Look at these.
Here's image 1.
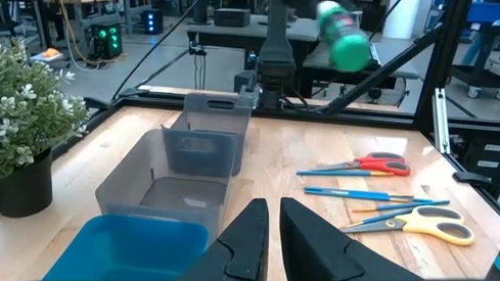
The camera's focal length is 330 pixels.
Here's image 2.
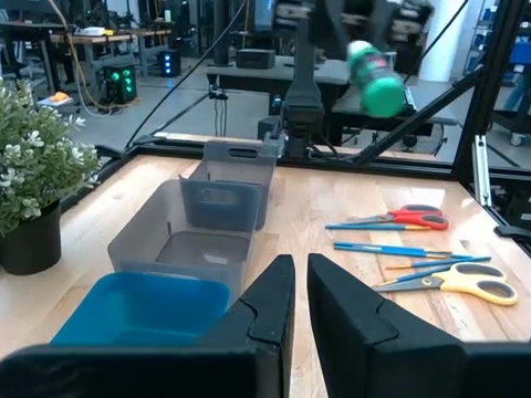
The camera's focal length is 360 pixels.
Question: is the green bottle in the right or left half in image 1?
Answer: Right

